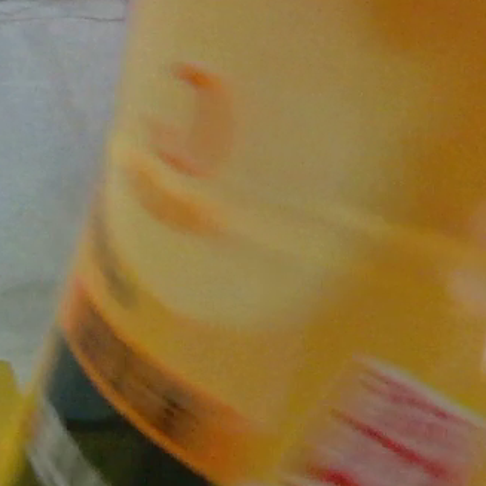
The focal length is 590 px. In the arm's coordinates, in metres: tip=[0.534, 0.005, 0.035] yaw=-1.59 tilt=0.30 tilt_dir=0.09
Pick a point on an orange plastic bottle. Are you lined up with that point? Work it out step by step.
Orange plastic bottle: at (376, 153)
Spot straight below the gripper: (255, 363)
Error right in the image ≈ 0.018 m
Error up in the image ≈ 0.038 m
Image right, in the arm's axes = (cos(yaw), sin(yaw)) = (cos(-1.59), sin(-1.59)) = (-0.019, -1.000)
Image up, in the arm's axes = (-sin(yaw), cos(yaw)) = (1.000, -0.019)
Move = error right × image right + error up × image up = 0.018 × (-0.019, -1.000) + 0.038 × (1.000, -0.019) = (0.038, -0.019) m
Target = tip + move = (0.534, 0.005) + (0.038, -0.019) = (0.572, -0.014) m
Distance to move = √(0.038² + (-0.019)²) = 0.042 m
Lined up (within 0.02 m)? 0.042 ≥ 0.02, so no
